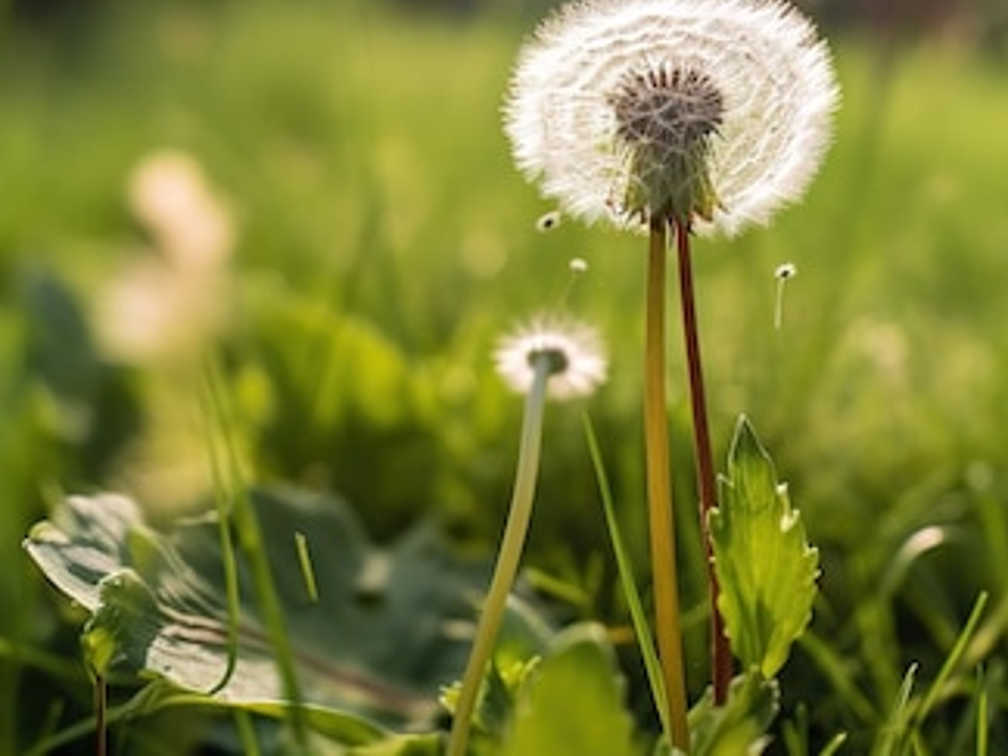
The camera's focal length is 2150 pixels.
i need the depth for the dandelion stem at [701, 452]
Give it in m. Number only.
0.274
